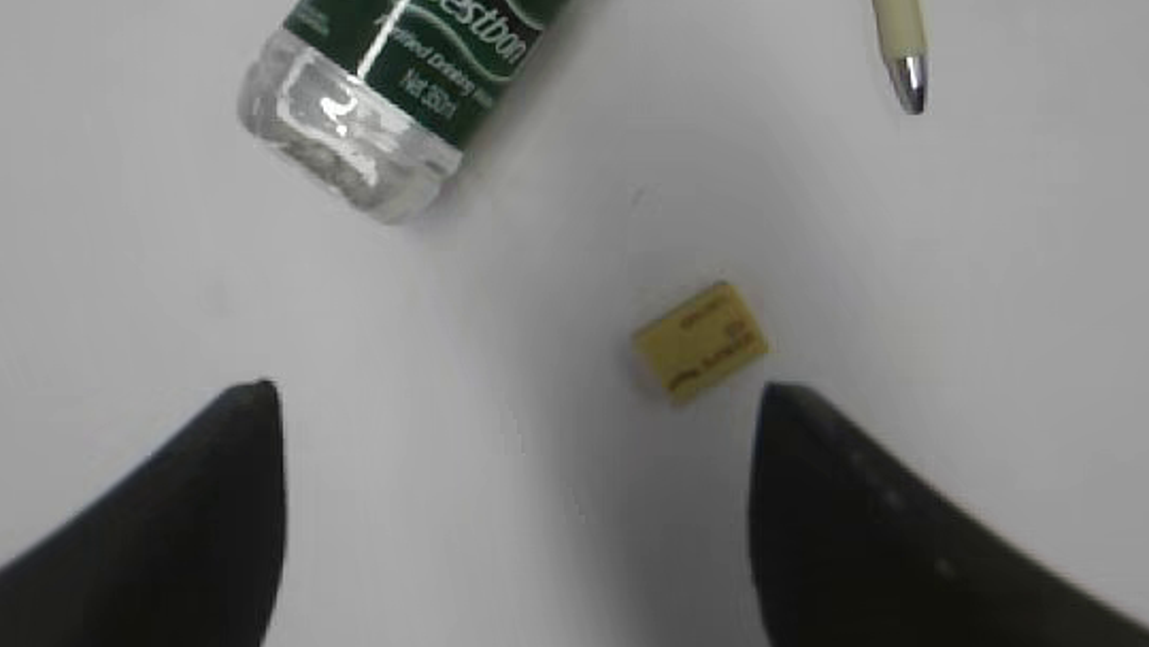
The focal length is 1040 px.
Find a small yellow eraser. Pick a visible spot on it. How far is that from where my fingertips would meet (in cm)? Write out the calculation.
Where the fingertips would meet: at (516, 488), depth ~ 12.0 cm
Small yellow eraser: at (707, 339), depth ~ 29.1 cm
Forward = object depth - fingertip depth = 29.1 - 12.0 = 17.1 cm
Right of the fingertips ~ 5.7 cm
Down from the fingertips ~ 0.9 cm
Distance = sqrt(forward**2 + right**2 + down**2) = sqrt(17.1**2 + 5.7**2 + 0.9**2) = 18.0 cm
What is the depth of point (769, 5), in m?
0.306
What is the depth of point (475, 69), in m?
0.260
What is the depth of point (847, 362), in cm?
30.0
